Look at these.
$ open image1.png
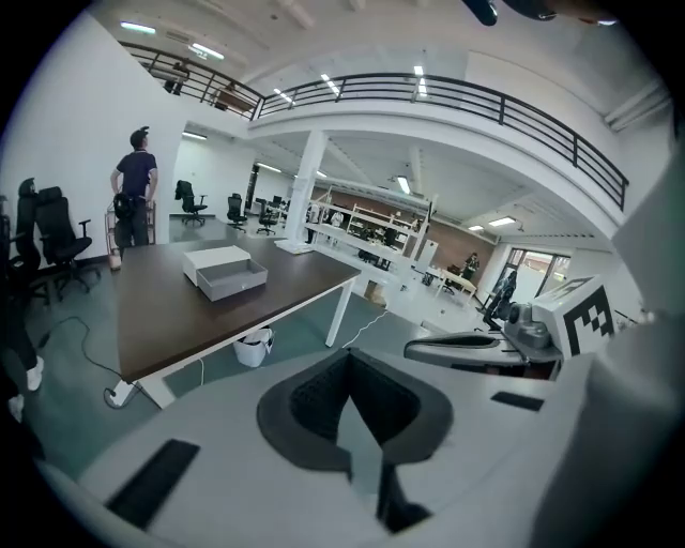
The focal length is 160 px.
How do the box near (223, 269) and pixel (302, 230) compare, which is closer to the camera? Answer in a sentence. Of the box near (223, 269) and pixel (302, 230), the shallower in depth is the box near (223, 269).
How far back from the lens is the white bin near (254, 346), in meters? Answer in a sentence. The white bin near (254, 346) lies at roughly 0.87m from the camera.
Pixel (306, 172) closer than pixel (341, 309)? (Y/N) N
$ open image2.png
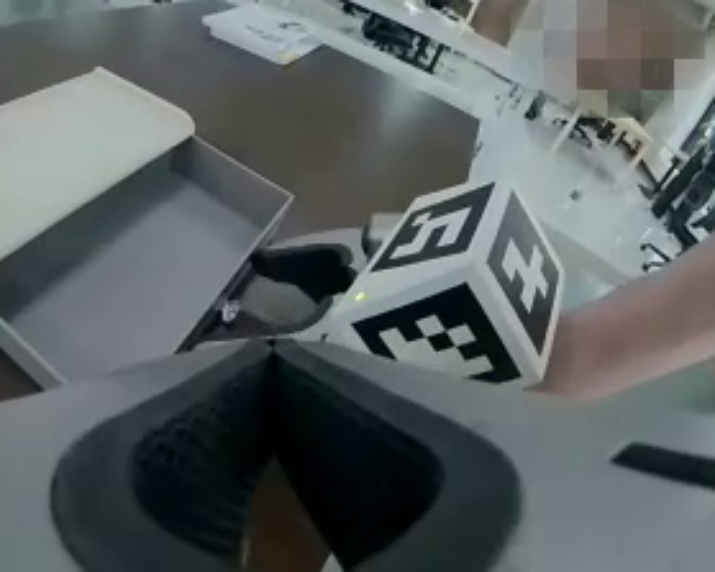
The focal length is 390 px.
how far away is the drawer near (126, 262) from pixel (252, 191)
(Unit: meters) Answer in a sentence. The real-world distance between pixel (252, 191) and the drawer near (126, 262) is approximately 0.13m.
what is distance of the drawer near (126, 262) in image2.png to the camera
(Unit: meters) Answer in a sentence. The estimated depth of the drawer near (126, 262) in image2.png from the camera is 0.28m.
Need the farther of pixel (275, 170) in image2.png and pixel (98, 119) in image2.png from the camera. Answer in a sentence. Depth comparison of pixel (275, 170) in image2.png and pixel (98, 119) in image2.png: the farther is pixel (275, 170) in image2.png.
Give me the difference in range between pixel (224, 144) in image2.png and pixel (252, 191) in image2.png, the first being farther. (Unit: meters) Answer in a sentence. The range offset of pixel (224, 144) in image2.png beyond pixel (252, 191) in image2.png is 0.10m.
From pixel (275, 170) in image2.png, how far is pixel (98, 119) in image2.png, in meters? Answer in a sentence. Pixel (98, 119) in image2.png lies at a distance from pixel (275, 170) in image2.png of about 0.23m.
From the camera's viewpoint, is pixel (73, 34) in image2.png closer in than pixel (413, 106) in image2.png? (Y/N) Y
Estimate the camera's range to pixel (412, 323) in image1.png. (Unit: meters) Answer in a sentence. Pixel (412, 323) in image1.png is at a depth of 2.29m.
